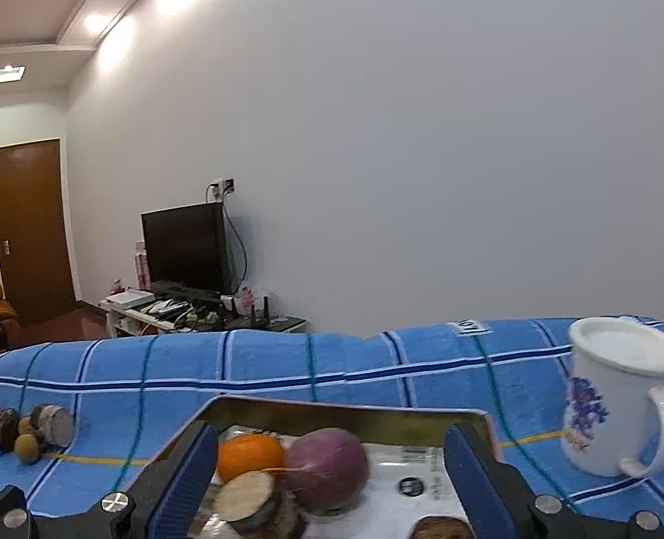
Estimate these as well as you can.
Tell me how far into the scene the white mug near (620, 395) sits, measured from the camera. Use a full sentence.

The camera is separated from the white mug near (620, 395) by 0.18m.

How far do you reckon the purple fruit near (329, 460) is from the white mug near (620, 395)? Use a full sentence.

In the real scene, the purple fruit near (329, 460) and the white mug near (620, 395) are separated by 0.19m, point to point.

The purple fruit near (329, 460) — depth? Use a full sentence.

The z-distance from the camera to the purple fruit near (329, 460) is 0.19m.

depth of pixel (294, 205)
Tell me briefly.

Along the camera's viewing axis, pixel (294, 205) is 1.59m out.

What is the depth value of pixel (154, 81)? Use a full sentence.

As far as I can tell, pixel (154, 81) is 2.14m from the camera.

